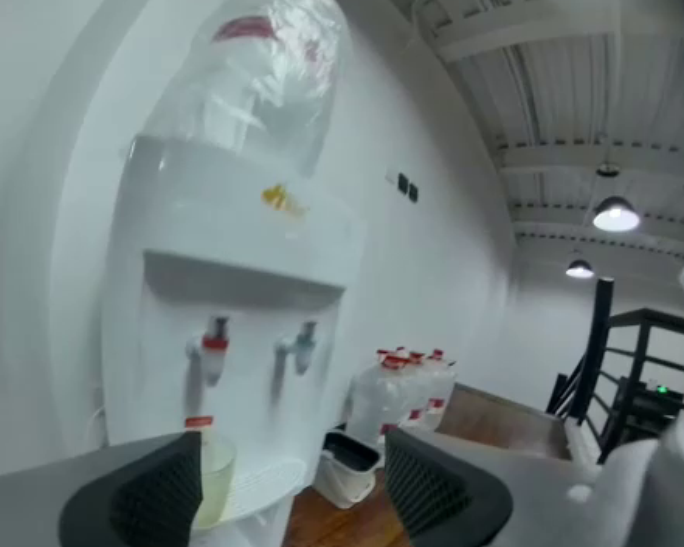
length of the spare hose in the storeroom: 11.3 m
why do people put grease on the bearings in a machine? grease cuts down friction and wear so the parts turn smoothly.
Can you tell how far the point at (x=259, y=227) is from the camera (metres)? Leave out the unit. 0.243
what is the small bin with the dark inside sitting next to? it's on the floor next to the clear plastic bottles.
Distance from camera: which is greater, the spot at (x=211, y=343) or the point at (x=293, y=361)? point at (x=293, y=361)
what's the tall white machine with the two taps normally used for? dispensing drinking water
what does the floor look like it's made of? wood, or something wood-look
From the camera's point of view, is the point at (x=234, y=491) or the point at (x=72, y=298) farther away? point at (x=72, y=298)
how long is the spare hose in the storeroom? the spare hose is 11.3 m long.
